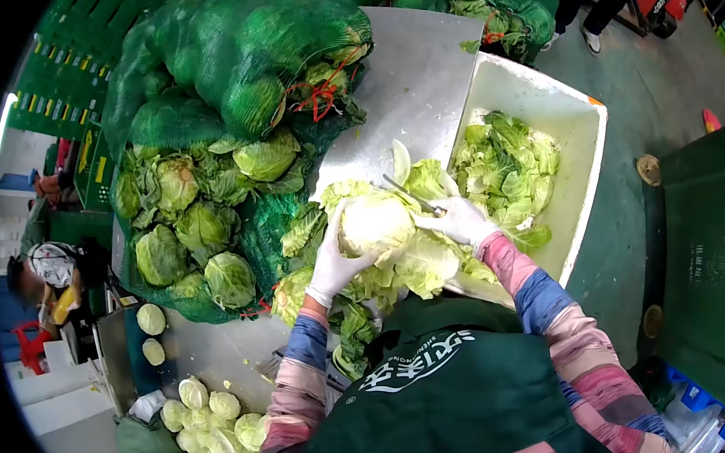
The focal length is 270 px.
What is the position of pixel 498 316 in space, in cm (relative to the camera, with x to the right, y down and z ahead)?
(24.3, 16.4, 43.1)

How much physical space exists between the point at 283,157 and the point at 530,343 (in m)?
0.554

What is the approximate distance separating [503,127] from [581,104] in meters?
0.356

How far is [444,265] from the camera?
1.737 feet

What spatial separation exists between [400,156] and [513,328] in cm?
39.4

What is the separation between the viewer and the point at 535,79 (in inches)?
22.89

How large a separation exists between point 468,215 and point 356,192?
248mm

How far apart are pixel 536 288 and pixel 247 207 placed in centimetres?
66.8

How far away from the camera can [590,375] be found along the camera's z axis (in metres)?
0.173

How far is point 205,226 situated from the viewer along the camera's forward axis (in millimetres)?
579

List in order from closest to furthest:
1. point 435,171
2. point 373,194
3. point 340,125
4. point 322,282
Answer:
point 322,282 < point 373,194 < point 435,171 < point 340,125

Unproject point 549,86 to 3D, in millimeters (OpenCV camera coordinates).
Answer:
(520, -413, 570)

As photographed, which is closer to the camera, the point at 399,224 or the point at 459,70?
the point at 399,224

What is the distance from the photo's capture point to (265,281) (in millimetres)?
626

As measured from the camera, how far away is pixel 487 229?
379 millimetres

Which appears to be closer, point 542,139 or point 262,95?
point 262,95

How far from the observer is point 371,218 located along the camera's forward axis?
1.440 ft

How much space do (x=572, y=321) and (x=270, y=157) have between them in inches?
23.69

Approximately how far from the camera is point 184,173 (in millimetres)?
526

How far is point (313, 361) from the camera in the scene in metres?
0.369

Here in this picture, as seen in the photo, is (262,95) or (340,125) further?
(340,125)

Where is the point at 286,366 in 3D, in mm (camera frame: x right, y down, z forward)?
(-116, 202, 352)

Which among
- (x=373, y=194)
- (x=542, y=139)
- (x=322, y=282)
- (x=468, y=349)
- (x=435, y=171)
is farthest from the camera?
(x=542, y=139)
